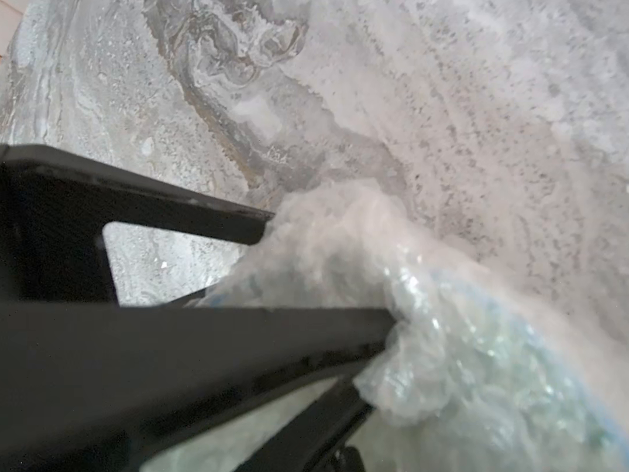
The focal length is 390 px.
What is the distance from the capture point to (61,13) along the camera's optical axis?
342 mm

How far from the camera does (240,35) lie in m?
0.21

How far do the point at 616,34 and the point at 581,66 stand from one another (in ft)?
0.04

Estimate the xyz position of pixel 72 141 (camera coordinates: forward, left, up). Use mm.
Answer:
(288, 166, 61)

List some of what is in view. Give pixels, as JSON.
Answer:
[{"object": "bowl", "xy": [587, 387]}, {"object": "bubble wrap", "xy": [409, 382]}]

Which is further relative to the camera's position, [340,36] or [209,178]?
[209,178]

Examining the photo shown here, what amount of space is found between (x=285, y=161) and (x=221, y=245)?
48mm

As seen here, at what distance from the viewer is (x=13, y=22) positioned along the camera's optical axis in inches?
17.45

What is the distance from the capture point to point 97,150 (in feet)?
0.88

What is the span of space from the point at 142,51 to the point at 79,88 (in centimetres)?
7.1

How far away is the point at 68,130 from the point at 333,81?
219 mm

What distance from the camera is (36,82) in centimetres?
34.2

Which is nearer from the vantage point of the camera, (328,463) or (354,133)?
(328,463)

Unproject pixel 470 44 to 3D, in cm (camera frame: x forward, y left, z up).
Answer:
(14.0, -5.7, 6.4)

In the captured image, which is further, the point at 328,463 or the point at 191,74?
the point at 191,74

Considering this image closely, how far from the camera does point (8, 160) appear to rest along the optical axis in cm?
8.6

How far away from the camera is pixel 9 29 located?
44.5 cm

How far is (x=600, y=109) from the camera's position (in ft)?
0.37
